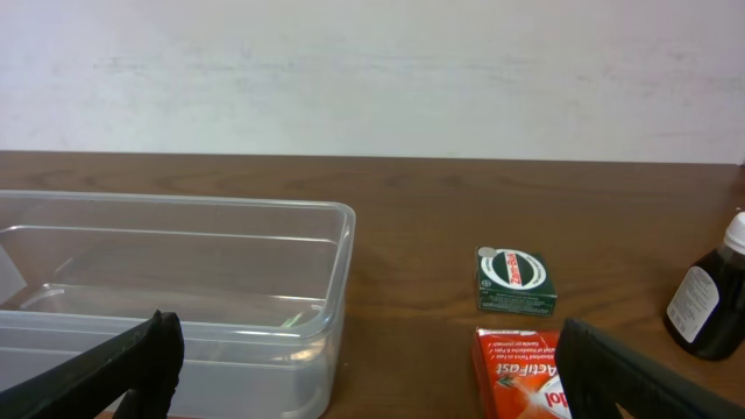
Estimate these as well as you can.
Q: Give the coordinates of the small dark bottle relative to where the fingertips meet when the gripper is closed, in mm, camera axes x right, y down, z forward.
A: (244, 44, 177)
